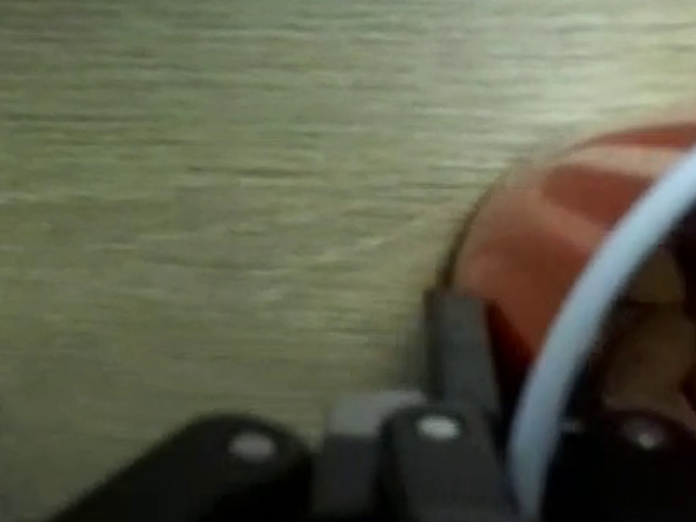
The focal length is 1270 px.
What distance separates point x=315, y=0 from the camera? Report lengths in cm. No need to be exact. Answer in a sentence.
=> The estimated depth of point x=315, y=0 from the camera is 23 centimetres.
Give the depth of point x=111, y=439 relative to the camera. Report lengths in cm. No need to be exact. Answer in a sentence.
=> Relative to the camera, point x=111, y=439 sits at a depth of 24 centimetres.
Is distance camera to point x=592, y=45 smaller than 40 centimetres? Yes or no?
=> Yes.
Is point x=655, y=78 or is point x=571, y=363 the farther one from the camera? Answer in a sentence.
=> Comparing point x=655, y=78 with point x=571, y=363, the object at greater depth is point x=655, y=78.
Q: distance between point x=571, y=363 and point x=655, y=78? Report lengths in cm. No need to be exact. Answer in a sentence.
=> The straight-line distance between point x=571, y=363 and point x=655, y=78 is 11 centimetres.
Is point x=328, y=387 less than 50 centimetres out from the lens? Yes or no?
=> Yes.
